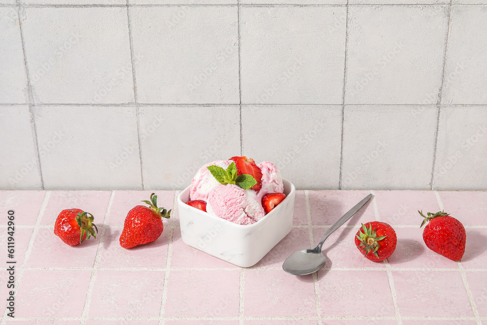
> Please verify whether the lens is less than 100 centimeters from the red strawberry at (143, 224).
Yes
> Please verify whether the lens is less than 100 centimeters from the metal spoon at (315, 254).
Yes
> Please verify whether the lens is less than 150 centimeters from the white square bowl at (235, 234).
Yes
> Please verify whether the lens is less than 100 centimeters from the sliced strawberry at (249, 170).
Yes
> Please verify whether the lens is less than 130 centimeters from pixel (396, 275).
Yes
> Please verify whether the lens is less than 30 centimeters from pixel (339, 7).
No
